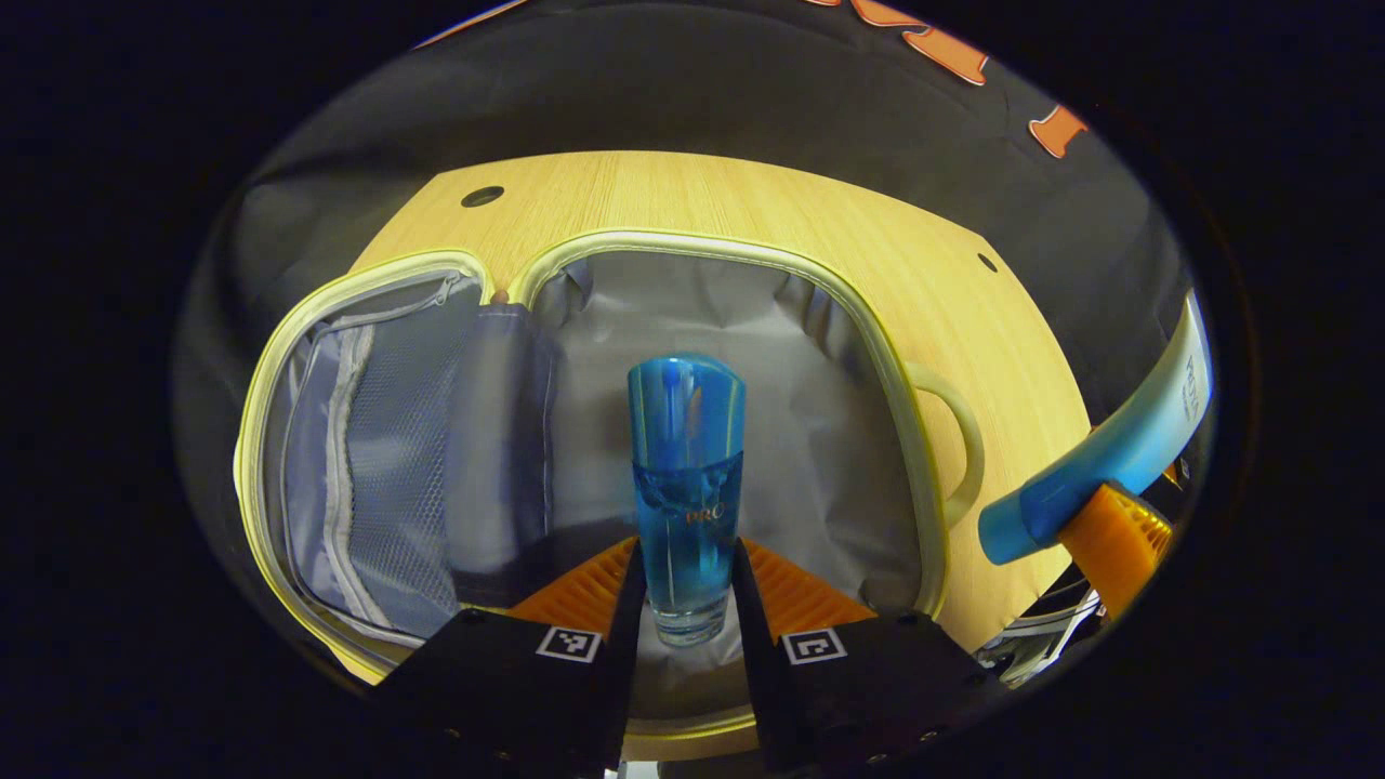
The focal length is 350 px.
### Is the blue bottle at <685, 387> more than 0.05 meters wide, edge to edge?
no

### What is the distance between the camera and the blue bottle at <685, 387> (meters)? Just the number.
0.098

